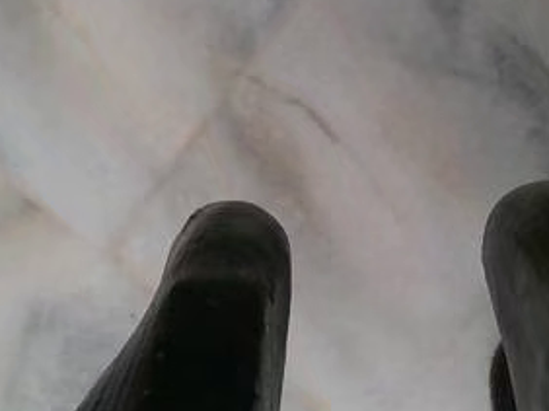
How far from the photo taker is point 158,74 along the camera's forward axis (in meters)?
0.716

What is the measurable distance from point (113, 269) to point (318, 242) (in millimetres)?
186

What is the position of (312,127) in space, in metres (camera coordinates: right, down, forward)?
(0.033, -0.066, 0.689)

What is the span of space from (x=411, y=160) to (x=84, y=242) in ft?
0.986

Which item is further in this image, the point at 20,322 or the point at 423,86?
the point at 20,322

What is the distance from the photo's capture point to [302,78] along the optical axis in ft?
2.264

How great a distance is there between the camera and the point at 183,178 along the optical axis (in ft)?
2.335

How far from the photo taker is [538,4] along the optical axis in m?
0.653

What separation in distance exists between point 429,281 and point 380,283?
4.1cm

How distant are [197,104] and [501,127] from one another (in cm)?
26.4

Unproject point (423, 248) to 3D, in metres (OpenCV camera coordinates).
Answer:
(0.126, 0.037, 0.669)

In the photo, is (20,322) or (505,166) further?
(20,322)

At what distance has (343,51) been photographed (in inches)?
26.90

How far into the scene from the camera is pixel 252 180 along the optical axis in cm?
69.9

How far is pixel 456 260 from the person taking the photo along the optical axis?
0.663m

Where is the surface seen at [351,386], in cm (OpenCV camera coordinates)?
(6.6, 15.5, 67.8)

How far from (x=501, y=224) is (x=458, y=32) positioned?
1.956 ft

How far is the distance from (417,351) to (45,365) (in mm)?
335

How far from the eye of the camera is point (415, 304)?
2.193 feet

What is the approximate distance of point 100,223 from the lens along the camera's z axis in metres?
0.728
